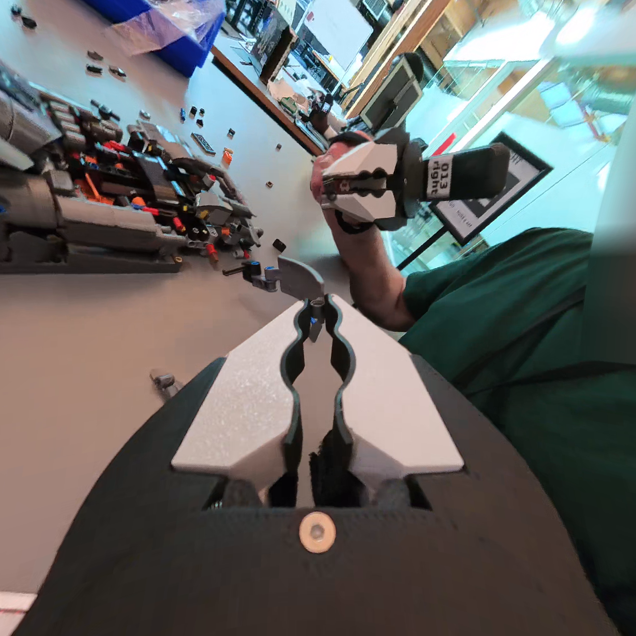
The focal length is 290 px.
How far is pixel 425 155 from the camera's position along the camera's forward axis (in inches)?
176.68

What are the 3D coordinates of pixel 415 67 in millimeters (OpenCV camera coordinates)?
(512, -1306, 1585)

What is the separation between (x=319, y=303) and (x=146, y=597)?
0.400 ft

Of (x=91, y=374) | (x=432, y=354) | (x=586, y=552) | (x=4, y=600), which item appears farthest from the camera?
(x=432, y=354)

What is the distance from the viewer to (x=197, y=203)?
0.223 metres

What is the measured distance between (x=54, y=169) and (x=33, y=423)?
121 millimetres

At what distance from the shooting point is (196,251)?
10.24 inches

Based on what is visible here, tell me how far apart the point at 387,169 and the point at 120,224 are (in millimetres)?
222

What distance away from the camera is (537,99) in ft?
11.454

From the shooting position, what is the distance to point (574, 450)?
0.835 ft

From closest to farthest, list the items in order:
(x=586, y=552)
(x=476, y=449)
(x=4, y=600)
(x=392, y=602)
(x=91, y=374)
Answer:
(x=392, y=602) < (x=476, y=449) < (x=4, y=600) < (x=91, y=374) < (x=586, y=552)

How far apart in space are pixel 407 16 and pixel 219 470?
700.9cm

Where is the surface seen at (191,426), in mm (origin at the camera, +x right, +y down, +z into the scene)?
(-31, 27, 71)

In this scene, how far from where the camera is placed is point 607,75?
317.3cm

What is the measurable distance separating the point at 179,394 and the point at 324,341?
0.755 feet

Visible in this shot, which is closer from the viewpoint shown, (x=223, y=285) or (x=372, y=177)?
(x=223, y=285)

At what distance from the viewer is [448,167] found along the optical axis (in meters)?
0.306

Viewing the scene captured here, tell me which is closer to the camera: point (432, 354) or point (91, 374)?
point (91, 374)

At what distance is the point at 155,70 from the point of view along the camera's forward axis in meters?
0.427

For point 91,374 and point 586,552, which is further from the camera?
point 586,552

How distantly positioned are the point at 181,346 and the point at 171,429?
138 millimetres

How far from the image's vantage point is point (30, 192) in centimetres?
14.1

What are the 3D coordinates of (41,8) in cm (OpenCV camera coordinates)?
(-29.7, -33.2, 33.0)
